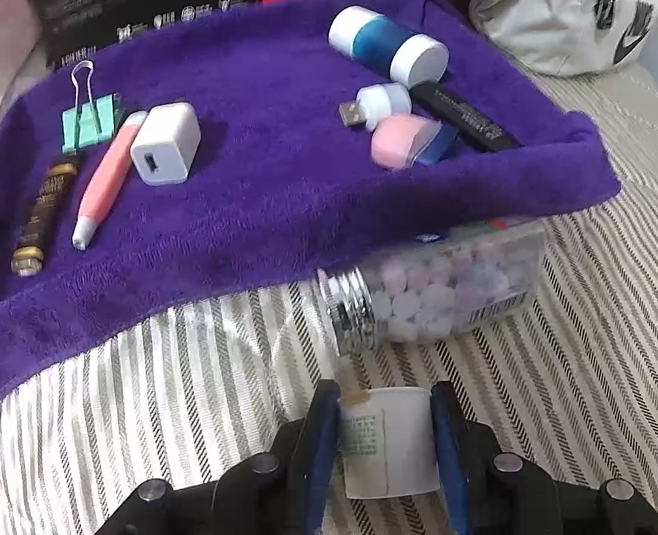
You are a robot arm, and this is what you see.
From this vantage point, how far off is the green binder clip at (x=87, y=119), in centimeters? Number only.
18.9
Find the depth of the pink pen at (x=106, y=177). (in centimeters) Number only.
16.3
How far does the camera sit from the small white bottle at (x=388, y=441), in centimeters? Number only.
9.6
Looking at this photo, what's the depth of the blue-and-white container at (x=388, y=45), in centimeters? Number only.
19.4
